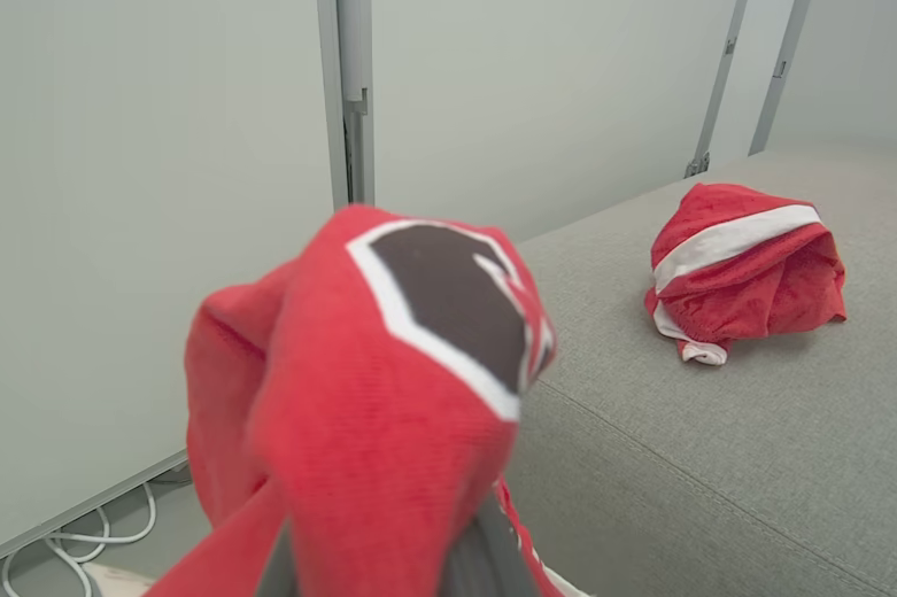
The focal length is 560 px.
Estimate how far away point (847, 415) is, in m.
0.40
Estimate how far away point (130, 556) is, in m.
0.73
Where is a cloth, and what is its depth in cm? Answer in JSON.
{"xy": [748, 266], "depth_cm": 42.4}
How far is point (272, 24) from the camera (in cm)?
62.1
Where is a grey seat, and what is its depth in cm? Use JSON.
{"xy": [845, 475], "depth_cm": 36.6}
